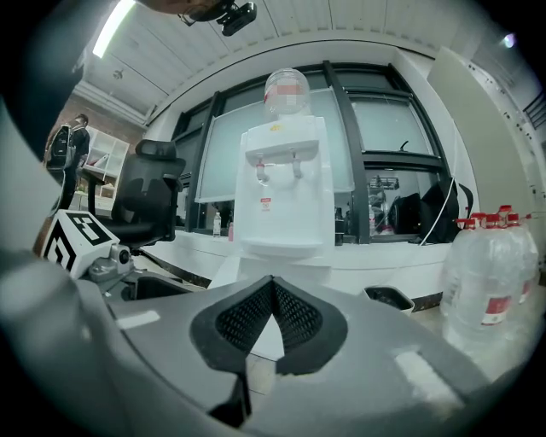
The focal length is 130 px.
Prompt: How much distance separates the camera from pixel (304, 266) (centimeters)? Just the number.
Response: 34.3

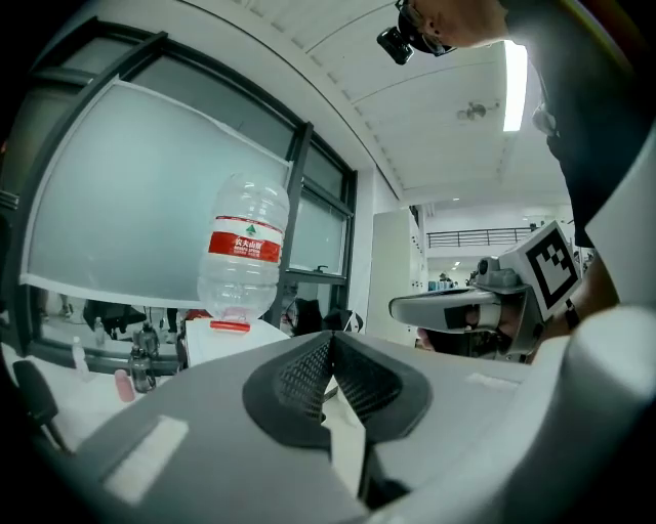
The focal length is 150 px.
Prompt: How much distance separates the camera from pixel (431, 231) (centimeters)? Just the number.
Response: 609.5

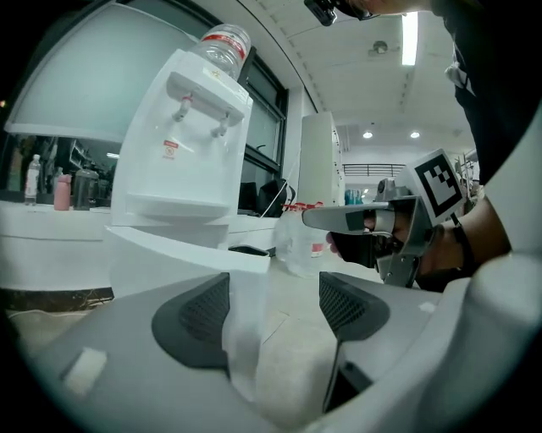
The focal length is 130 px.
Prompt: How much distance separates the camera from pixel (278, 219) (centimeters)? Just the number.
Response: 121.1

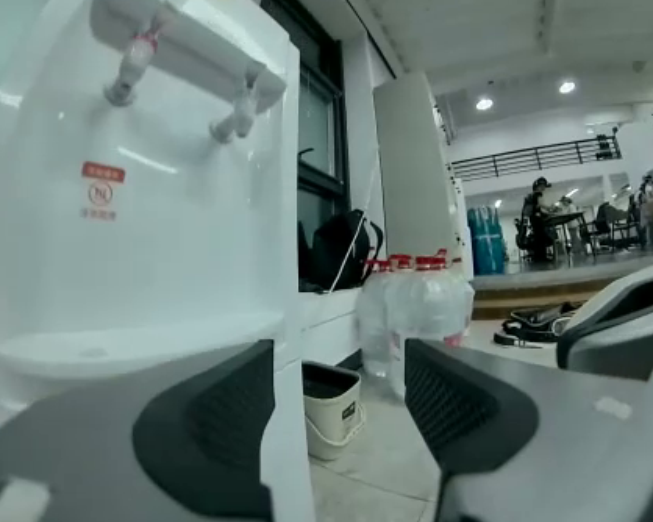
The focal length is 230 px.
Prompt: How much distance separates the camera from pixel (467, 171) (centimeters)? Just the number.
Response: 601.2

